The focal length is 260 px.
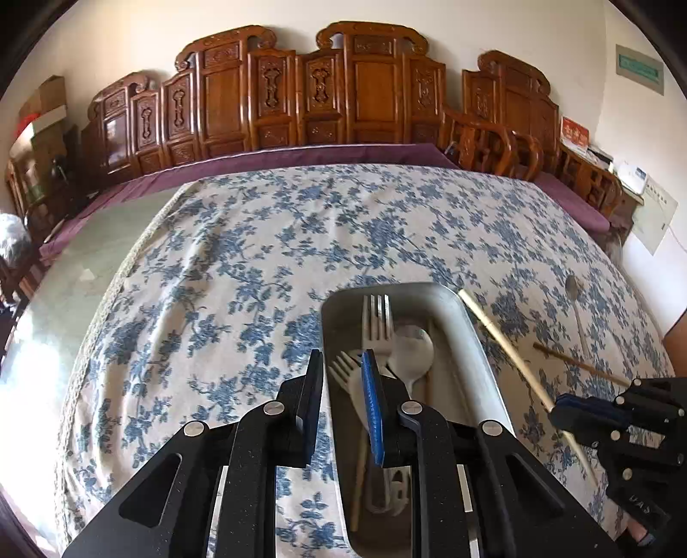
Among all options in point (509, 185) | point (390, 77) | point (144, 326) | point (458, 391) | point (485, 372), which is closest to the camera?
point (485, 372)

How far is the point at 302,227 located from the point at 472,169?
82.2 cm

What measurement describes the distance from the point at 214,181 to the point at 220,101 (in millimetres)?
788

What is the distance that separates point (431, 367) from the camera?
228mm

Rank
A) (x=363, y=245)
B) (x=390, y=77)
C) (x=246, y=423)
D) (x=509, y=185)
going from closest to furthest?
(x=246, y=423), (x=363, y=245), (x=509, y=185), (x=390, y=77)

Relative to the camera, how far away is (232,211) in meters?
0.42

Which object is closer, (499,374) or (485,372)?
(485,372)

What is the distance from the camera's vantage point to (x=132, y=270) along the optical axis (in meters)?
0.32

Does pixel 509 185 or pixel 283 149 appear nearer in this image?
pixel 509 185

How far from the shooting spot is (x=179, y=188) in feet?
1.71

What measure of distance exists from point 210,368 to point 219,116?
1234 millimetres

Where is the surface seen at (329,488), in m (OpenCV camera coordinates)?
(-0.010, 0.147, 0.158)

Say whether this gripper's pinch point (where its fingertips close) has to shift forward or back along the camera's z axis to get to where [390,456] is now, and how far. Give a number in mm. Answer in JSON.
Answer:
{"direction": "back", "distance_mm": 64}

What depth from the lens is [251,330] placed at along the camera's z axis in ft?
0.84

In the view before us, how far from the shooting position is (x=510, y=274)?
1.044ft

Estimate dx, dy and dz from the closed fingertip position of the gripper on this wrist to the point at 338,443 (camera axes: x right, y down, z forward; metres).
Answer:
(-0.004, 0.082, 0.050)

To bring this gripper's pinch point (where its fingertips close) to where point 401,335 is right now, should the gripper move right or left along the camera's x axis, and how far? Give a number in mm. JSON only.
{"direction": "right", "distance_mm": 52}

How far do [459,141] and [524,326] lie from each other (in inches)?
39.14

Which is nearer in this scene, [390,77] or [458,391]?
[458,391]

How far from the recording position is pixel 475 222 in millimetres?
407

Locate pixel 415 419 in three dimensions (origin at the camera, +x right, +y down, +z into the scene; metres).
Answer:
(0.023, 0.040, 0.074)

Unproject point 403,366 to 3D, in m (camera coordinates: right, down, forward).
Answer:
(0.051, 0.063, 0.215)

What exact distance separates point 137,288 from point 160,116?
48.62 inches

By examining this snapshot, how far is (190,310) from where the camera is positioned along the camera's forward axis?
0.27m

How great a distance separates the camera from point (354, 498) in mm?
150

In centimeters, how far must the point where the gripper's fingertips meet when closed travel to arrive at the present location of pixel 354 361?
7.6

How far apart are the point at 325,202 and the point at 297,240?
0.12 meters
